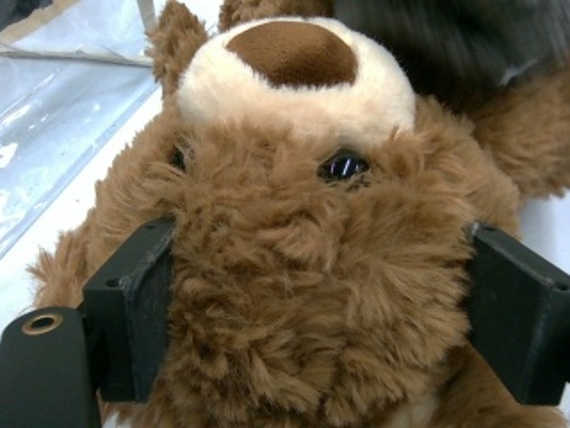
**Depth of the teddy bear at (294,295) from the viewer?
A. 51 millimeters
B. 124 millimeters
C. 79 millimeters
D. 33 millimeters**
C.

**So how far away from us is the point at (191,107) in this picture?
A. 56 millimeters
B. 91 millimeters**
B.

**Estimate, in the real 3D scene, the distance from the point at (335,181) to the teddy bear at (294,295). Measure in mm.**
26 millimeters.

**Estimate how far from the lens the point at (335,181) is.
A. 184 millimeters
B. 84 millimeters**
B.

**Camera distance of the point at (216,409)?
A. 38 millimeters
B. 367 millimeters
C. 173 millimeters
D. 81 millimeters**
D.

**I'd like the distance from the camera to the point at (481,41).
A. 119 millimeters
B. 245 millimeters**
A.

